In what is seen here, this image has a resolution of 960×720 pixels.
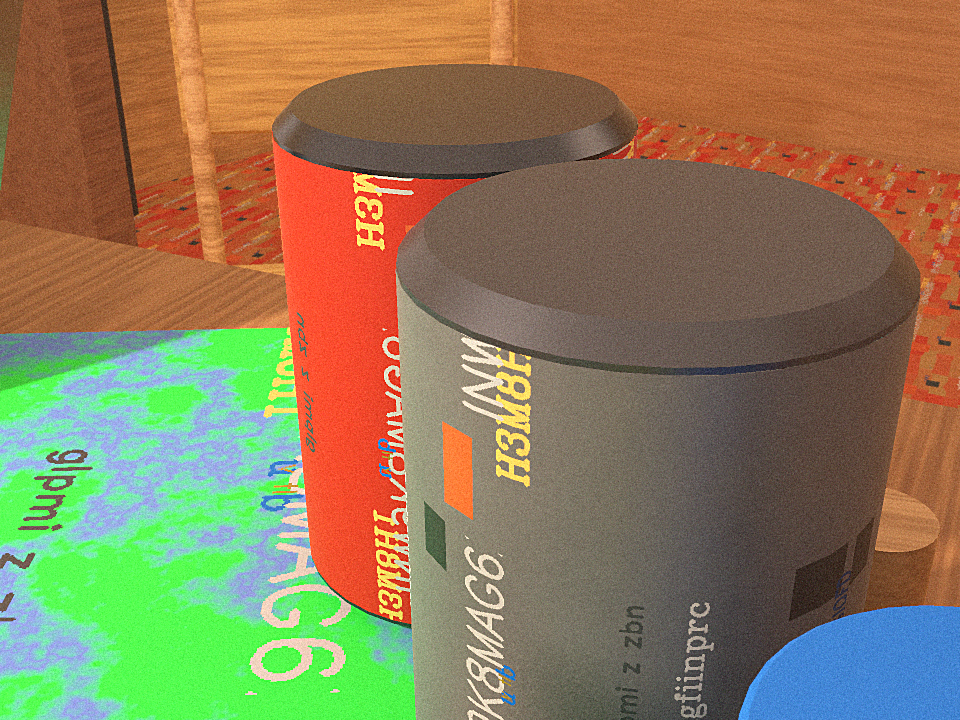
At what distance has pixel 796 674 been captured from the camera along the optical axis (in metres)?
0.11

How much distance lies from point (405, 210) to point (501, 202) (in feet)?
0.11

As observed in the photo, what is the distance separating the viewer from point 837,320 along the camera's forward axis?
138mm

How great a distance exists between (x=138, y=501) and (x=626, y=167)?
17.3cm

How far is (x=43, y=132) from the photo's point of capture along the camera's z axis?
6.716 feet

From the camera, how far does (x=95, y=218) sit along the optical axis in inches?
81.94

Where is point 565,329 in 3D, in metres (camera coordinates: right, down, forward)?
(0.010, -0.004, 0.136)

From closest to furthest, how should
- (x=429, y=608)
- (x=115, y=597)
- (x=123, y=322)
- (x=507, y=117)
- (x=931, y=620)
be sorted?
1. (x=931, y=620)
2. (x=429, y=608)
3. (x=507, y=117)
4. (x=115, y=597)
5. (x=123, y=322)

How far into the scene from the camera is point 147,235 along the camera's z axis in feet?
9.66

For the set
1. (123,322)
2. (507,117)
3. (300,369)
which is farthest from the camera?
(123,322)

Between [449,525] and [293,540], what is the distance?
13.1 centimetres

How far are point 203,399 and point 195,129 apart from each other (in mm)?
1136

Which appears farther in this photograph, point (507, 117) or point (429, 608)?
point (507, 117)

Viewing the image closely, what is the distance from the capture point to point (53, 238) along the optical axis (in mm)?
477

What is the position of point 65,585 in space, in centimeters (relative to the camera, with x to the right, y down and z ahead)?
(-9.7, 5.3, 26.7)

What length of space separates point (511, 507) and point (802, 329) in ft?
0.14

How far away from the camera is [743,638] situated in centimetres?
15.2

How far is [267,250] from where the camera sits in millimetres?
2842

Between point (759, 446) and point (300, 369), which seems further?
point (300, 369)

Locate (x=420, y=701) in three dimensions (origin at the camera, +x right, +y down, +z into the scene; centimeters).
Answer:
(-1.0, 5.7, 19.0)

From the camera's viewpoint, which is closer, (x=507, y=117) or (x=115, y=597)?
(x=507, y=117)

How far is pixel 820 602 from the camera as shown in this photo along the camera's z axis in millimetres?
156

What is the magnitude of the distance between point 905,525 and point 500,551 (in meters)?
0.12
